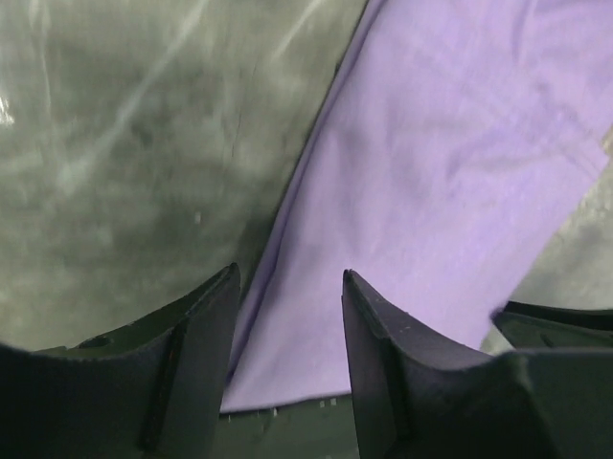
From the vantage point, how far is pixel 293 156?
16.1 cm

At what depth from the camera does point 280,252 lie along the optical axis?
0.591 feet

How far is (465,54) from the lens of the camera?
0.596 ft

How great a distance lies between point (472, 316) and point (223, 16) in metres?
0.276

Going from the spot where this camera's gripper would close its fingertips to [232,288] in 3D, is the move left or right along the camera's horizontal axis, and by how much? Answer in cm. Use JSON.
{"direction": "left", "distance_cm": 2.0}

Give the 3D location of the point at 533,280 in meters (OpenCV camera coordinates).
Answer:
(0.219, 0.047, 0.356)

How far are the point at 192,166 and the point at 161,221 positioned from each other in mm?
25

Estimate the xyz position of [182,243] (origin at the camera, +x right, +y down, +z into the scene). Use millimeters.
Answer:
(-51, 5, 155)

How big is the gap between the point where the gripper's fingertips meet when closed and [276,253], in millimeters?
33

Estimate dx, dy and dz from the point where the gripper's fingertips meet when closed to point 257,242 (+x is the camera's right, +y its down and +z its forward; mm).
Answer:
(-16, -13, 24)

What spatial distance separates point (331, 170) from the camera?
0.575ft

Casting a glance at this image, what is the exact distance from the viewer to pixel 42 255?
0.130 metres

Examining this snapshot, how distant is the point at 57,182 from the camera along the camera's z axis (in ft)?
0.400

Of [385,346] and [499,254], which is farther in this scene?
[499,254]

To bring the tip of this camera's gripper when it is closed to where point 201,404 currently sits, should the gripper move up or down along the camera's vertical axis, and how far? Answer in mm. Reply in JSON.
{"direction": "down", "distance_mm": 28}

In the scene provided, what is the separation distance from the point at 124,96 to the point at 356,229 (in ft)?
0.415

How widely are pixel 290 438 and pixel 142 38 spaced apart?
26.1 centimetres

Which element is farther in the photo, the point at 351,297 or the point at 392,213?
the point at 392,213

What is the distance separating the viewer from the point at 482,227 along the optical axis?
0.261 metres

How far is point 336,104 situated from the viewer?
0.525 feet

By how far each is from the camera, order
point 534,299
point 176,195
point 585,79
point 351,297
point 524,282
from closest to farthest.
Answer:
1. point 351,297
2. point 176,195
3. point 585,79
4. point 524,282
5. point 534,299

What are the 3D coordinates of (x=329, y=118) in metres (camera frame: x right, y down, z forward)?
(0.011, -0.049, 0.161)

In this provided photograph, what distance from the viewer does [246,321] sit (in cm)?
18.9

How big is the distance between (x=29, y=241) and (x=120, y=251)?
0.029m

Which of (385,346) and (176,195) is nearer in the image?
(385,346)

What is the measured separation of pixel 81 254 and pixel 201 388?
0.075 m

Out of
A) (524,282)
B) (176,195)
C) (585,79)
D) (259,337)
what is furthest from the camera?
(524,282)
